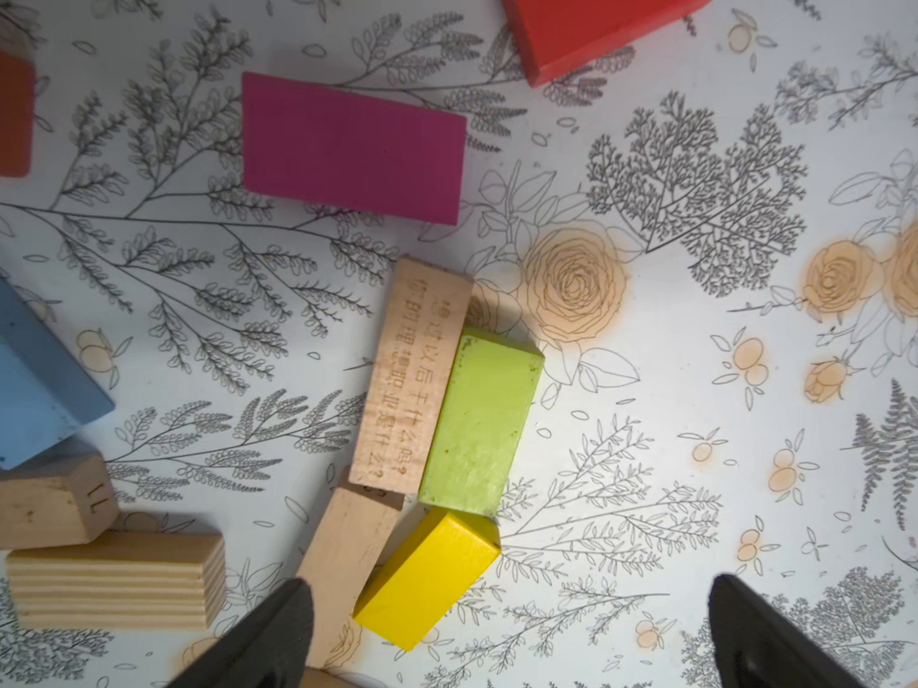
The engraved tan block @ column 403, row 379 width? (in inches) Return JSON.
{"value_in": 0.9}
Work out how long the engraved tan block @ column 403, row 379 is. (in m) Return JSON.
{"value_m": 0.075}
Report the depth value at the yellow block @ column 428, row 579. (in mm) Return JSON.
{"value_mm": 158}
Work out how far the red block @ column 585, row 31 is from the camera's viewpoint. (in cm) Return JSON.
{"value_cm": 11.3}
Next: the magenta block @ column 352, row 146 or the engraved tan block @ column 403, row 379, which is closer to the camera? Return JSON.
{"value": "magenta block"}
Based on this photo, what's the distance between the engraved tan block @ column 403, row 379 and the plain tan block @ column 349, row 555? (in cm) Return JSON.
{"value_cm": 6.8}
